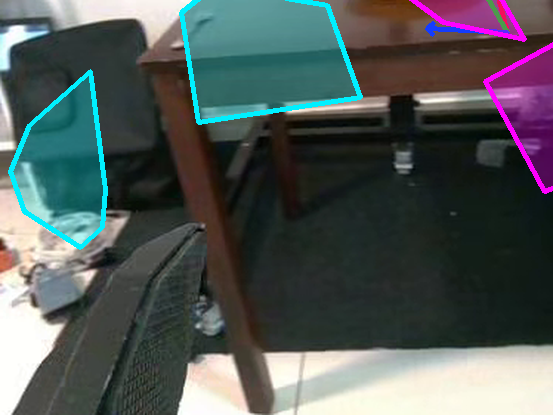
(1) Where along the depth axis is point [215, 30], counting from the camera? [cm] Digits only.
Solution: 74.5
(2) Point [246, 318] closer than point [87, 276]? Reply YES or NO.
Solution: YES.
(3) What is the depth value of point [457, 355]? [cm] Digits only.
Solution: 102.4
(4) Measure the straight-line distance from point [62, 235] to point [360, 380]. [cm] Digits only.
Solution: 84.8
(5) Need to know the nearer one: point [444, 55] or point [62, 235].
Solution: point [444, 55]
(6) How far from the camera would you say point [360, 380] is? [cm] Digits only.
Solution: 101.8
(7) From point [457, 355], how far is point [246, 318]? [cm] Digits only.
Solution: 38.8
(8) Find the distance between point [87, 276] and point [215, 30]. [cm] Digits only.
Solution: 79.6
